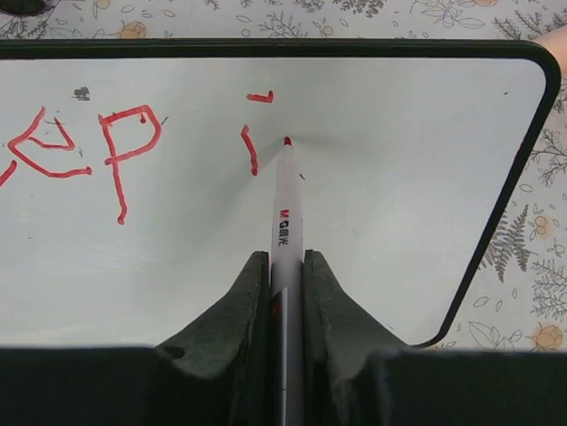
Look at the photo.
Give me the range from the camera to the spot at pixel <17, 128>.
The depth is 186 millimetres.

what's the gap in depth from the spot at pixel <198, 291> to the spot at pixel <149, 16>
That's about 99 millimetres.

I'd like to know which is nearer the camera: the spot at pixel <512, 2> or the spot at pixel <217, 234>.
The spot at pixel <217, 234>, by the look of it.

